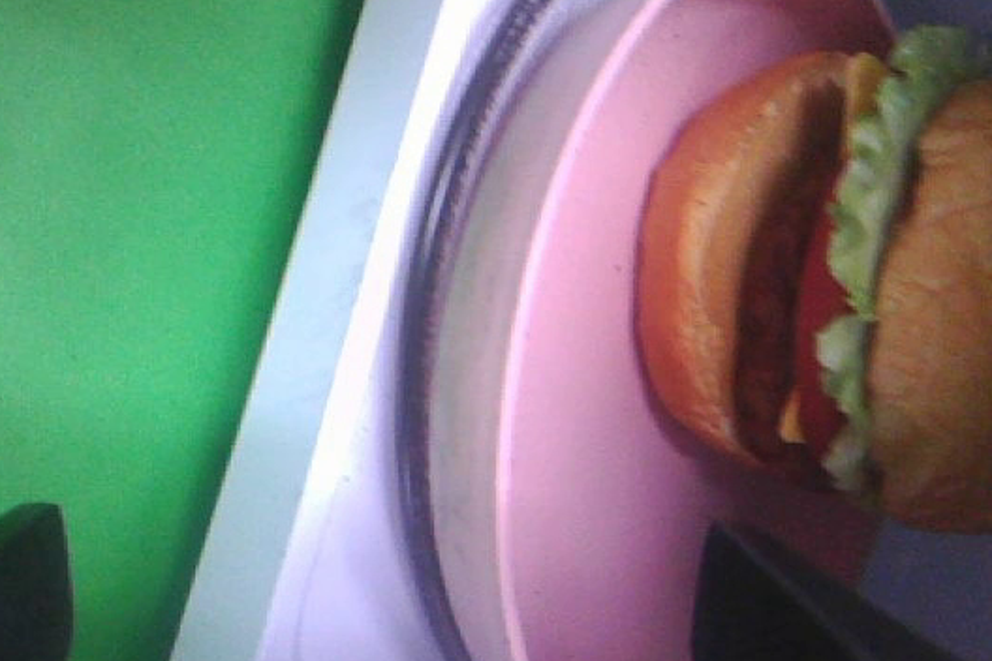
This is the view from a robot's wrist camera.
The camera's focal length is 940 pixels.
(1) Lining up with the burger at [808, 276] — what's the left/right and up/down move for the gripper, in centimetres?
Solution: right 8.8, then up 1.3
(2) What is the distance between the camera and the burger at [808, 276], in centimetres? Number only.
Solution: 19.9
